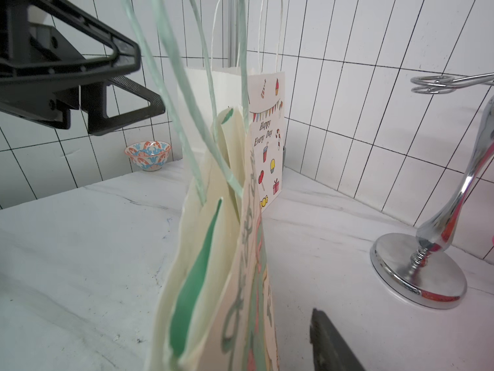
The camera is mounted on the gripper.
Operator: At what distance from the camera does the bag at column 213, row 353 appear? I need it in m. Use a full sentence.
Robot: Relative to the camera, the bag at column 213, row 353 sits at a depth of 0.044 meters.
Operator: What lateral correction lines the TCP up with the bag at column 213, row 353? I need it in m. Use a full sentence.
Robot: Measured left/right from the fingertips, the bag at column 213, row 353 sits 0.009 meters left.
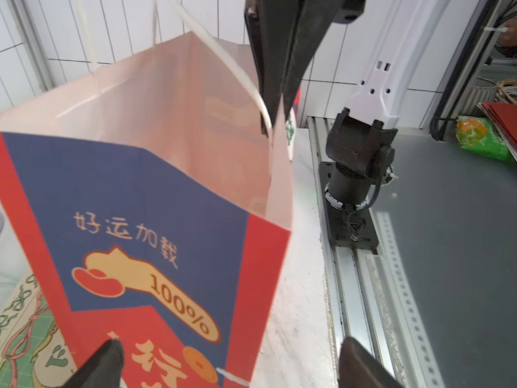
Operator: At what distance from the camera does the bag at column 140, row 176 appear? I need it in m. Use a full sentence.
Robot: Relative to the camera, the bag at column 140, row 176 sits at a depth of 0.094 meters.
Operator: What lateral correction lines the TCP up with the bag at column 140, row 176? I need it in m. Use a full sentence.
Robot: Measured left/right from the fingertips, the bag at column 140, row 176 sits 0.027 meters left.
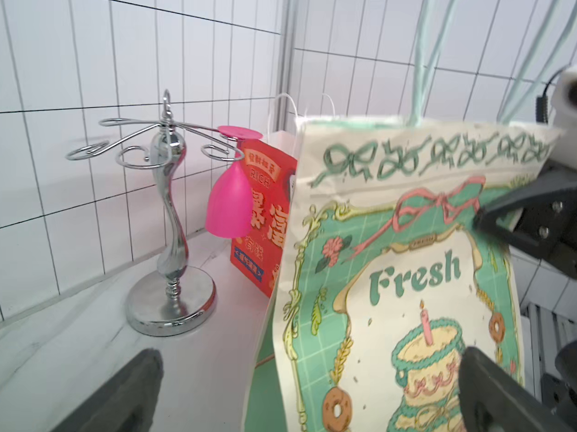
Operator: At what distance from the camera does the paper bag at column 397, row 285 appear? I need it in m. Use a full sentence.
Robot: Relative to the camera, the paper bag at column 397, row 285 sits at a depth of 0.185 meters.
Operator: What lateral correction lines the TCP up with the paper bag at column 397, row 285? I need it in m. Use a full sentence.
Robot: Measured left/right from the fingertips, the paper bag at column 397, row 285 sits 0.059 meters right.
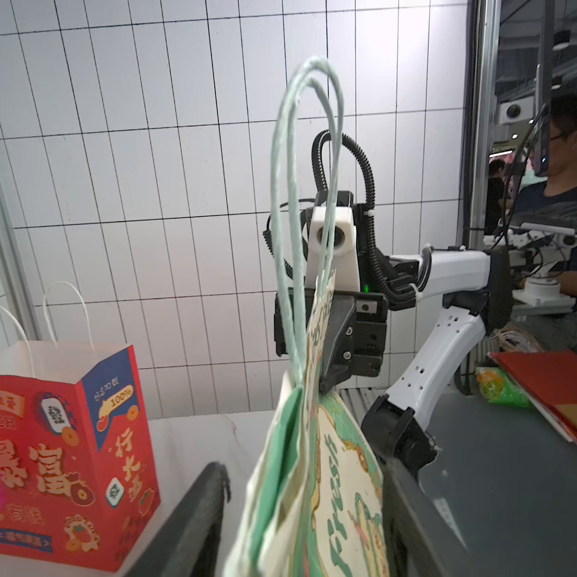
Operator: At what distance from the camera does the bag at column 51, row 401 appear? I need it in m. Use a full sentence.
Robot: Relative to the camera, the bag at column 51, row 401 sits at a depth of 0.388 meters.
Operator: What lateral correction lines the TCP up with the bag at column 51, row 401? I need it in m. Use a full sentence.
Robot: Measured left/right from the fingertips, the bag at column 51, row 401 sits 0.287 meters left.
